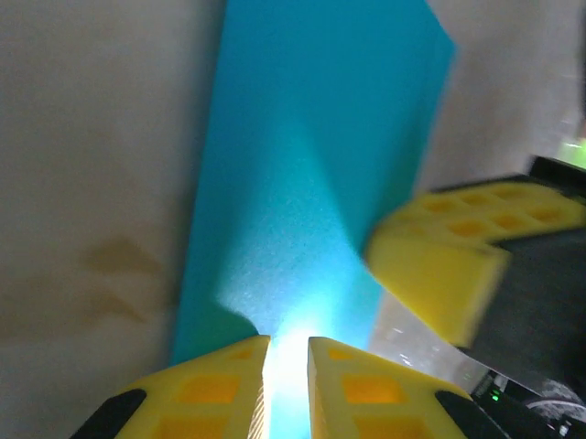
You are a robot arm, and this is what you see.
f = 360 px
the teal paper seen at column 328, row 84 distance along gripper axis = 24 mm
Image vertical correction to aim the jaws at the teal paper seen at column 328, row 84 = Up
side offset from the jaws to the teal paper seen at column 328, row 84 = 9 mm right
